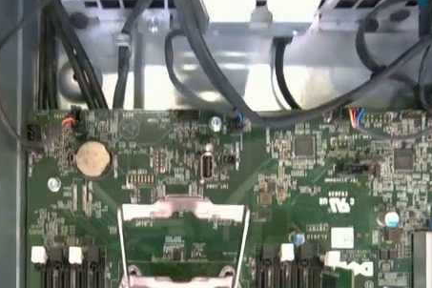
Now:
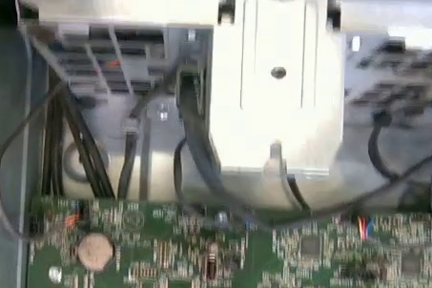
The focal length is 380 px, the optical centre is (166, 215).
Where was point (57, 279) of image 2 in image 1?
[56, 188]
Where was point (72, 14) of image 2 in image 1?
out of view
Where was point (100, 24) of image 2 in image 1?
out of view
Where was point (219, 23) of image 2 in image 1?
out of view
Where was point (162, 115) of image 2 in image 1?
[153, 30]
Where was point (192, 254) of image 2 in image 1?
[187, 158]
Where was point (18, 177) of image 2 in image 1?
[14, 87]
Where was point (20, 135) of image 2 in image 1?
[14, 43]
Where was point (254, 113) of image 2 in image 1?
out of view
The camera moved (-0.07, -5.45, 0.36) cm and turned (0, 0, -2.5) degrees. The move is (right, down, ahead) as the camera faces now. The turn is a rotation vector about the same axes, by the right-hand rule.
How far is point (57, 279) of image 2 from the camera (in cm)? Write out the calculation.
Match in image 1: (56, 188)
Lens distortion: small
Corrected for the turn = (56, 188) rotated by (0, 0, 2.5) degrees = (57, 183)
Disparity in y = 183 - 279 = -96 px
Pixels from centre = 183 - 215 = -32 px
Depth = (focal length * move down - pixels from centre * move ahead) / disparity = (380 * (-5.45) - (-32) * 0.36) / (-96) = (-2071 - (-11.52)) / (-96) = -2059.48 / (-96) = 21.5 cm
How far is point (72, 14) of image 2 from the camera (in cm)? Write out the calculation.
Match in image 1: out of view, so can't triangulate
Depth by eye: about 13.9 cm
